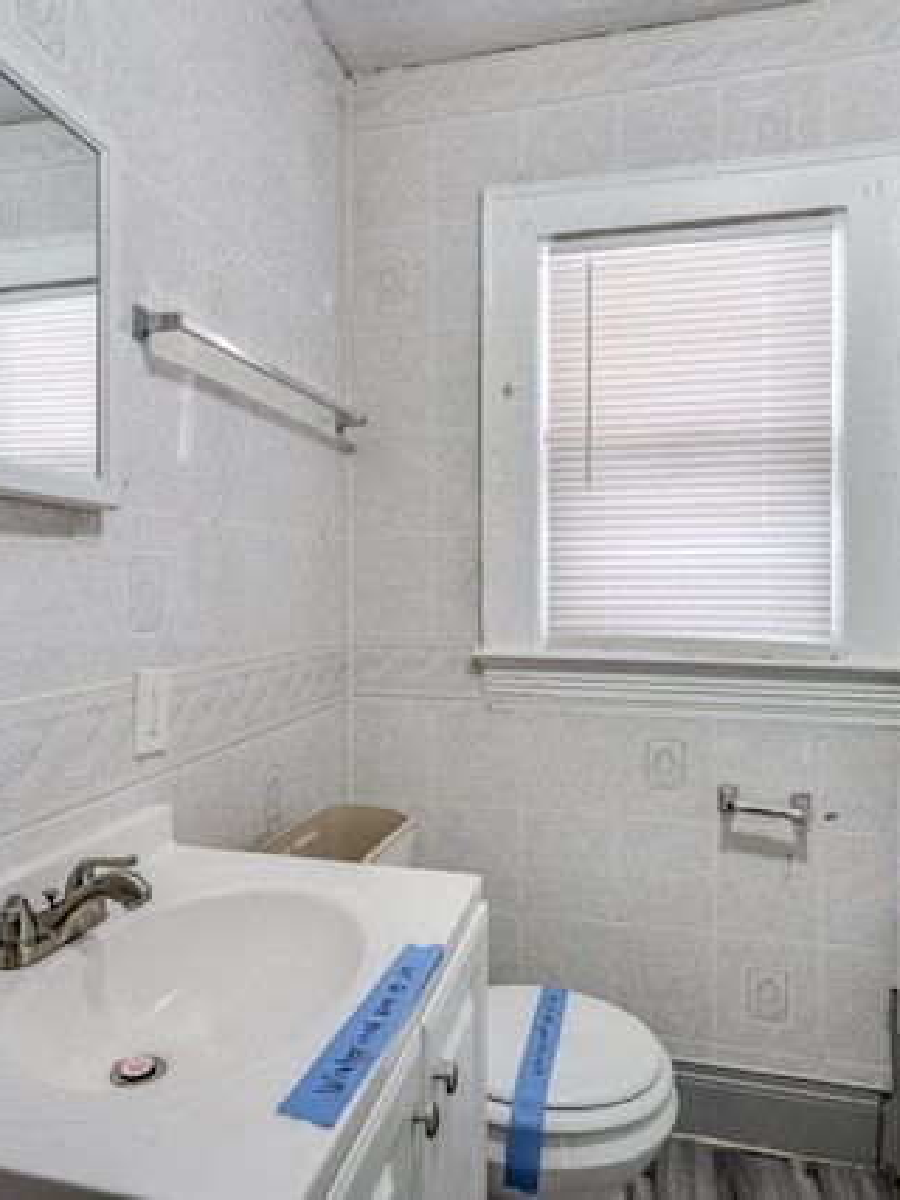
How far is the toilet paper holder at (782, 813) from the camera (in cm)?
167.3
